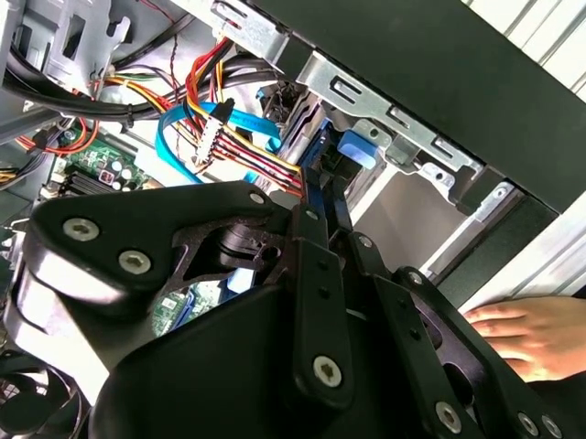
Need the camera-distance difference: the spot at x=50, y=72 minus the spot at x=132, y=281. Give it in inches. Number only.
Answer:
6.6
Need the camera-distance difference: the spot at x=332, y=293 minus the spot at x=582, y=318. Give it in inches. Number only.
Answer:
-11.3
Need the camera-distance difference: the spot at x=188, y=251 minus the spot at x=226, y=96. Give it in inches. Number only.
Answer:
-7.9
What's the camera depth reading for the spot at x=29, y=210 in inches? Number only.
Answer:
12.9
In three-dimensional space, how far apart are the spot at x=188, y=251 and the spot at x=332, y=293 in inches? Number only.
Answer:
1.5
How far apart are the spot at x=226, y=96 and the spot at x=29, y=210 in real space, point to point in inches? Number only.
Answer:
8.3
